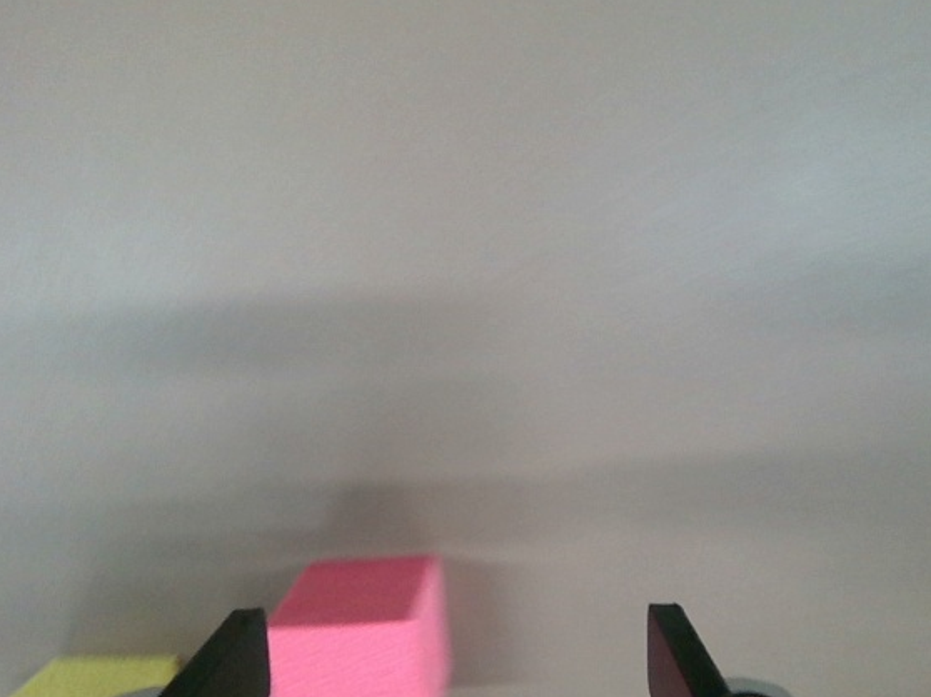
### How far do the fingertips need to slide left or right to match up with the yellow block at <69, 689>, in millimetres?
left 182 millimetres

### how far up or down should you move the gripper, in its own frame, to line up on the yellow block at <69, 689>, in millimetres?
down 92 millimetres

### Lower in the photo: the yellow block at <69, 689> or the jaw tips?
the yellow block at <69, 689>

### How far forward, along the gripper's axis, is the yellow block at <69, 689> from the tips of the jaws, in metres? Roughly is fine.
about 0.12 metres

